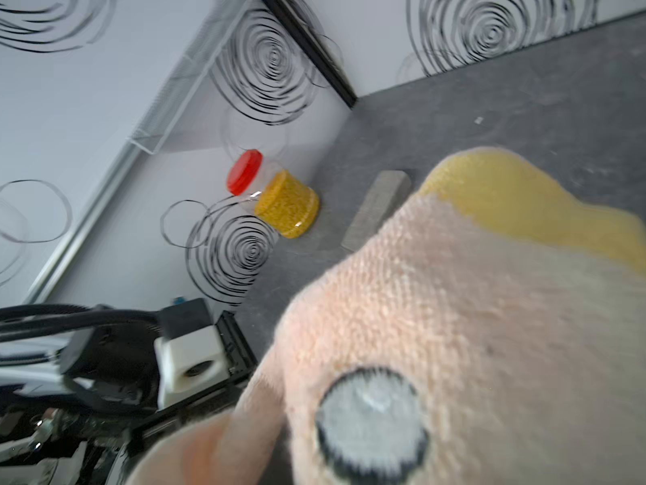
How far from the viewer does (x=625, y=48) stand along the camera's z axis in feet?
1.092

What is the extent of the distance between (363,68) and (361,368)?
85.2 centimetres

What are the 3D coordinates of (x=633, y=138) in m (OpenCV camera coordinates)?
(0.341, -0.106, 0.287)

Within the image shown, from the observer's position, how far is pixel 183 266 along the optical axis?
28.70 inches

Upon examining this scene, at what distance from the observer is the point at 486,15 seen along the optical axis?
1.568 ft

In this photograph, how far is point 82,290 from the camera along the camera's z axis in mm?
627

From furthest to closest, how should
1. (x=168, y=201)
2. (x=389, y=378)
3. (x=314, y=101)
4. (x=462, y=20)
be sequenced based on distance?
(x=314, y=101)
(x=168, y=201)
(x=462, y=20)
(x=389, y=378)

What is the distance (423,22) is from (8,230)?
0.922 m

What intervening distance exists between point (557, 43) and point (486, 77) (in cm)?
9.9

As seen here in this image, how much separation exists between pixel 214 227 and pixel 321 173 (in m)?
0.328

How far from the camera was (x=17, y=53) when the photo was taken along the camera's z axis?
50.7 centimetres

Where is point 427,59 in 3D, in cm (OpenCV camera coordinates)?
(23.9, -39.1, 61.1)

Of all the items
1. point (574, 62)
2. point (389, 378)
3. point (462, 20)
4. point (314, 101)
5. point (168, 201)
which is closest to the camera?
point (389, 378)

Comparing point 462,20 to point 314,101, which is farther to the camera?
point 314,101

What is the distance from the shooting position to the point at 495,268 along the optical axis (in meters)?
0.060

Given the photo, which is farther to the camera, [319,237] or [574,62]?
[319,237]

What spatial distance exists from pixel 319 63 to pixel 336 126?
6.62 inches

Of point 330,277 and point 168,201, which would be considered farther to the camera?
point 168,201

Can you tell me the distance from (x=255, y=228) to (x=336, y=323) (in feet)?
2.538

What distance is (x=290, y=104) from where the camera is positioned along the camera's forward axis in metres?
0.786

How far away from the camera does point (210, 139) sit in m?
0.699

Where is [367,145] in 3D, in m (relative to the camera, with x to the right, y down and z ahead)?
(0.110, -0.224, 0.666)

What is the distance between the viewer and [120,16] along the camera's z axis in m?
0.566
